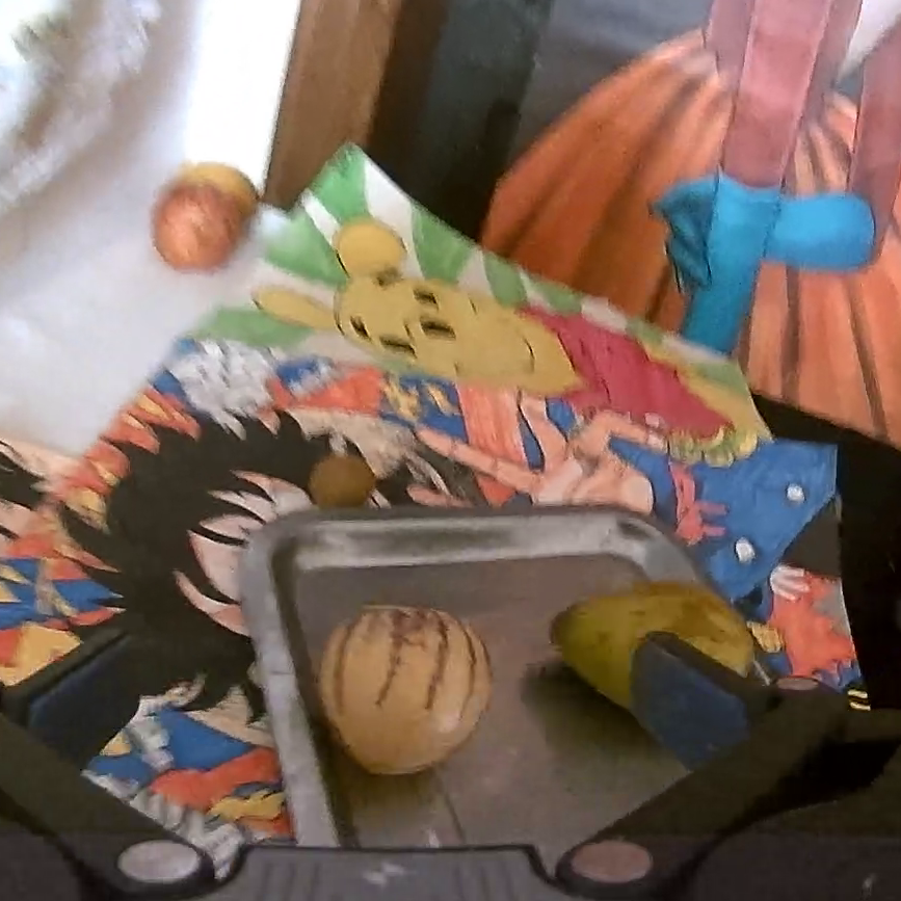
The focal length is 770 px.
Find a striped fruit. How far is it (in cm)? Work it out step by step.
Position in the image: (405, 674)
Opposite edges: (320, 691), (489, 691)
Size in pixels = 489 - 320 = 169 px
Actual size: about 5.0 cm
Depth = focal length * actual size / size in pixels = 770 * 5.0 / 169 = 22.8 cm
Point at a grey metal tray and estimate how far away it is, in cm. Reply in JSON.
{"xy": [555, 764], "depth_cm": 24.5}
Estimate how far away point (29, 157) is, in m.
0.345
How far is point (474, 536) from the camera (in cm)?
32.9
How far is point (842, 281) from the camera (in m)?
0.725
